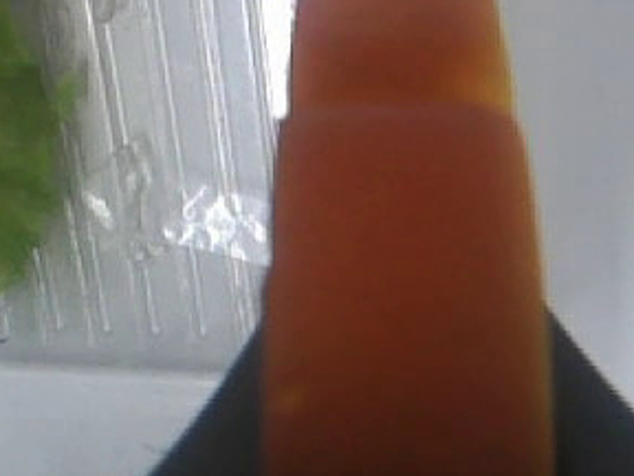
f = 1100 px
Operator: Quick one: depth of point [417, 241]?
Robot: 7.7cm from the camera.
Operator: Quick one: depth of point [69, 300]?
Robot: 24.1cm from the camera.
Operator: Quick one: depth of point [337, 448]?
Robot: 7.5cm from the camera.
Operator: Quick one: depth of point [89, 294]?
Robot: 23.9cm from the camera.
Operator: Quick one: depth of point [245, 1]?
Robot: 20.0cm from the camera.
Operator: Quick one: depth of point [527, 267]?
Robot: 7.9cm from the camera.
